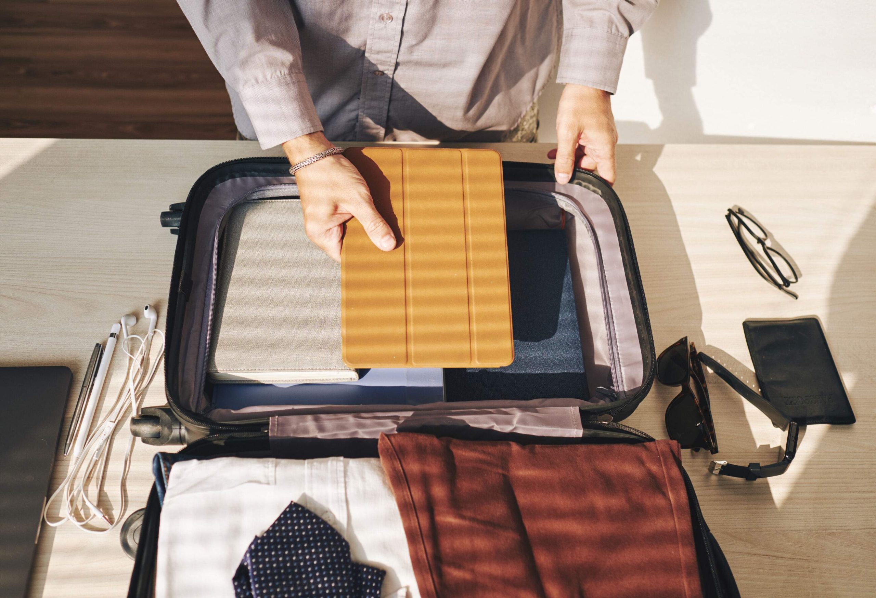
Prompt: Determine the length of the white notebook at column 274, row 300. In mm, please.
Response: 210 millimetres.

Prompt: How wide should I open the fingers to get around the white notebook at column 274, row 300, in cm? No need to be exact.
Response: 14 centimetres.

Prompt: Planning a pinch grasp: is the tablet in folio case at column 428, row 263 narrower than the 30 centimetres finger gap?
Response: Yes.

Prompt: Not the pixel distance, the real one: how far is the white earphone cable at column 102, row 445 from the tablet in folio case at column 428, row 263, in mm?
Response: 441 millimetres.

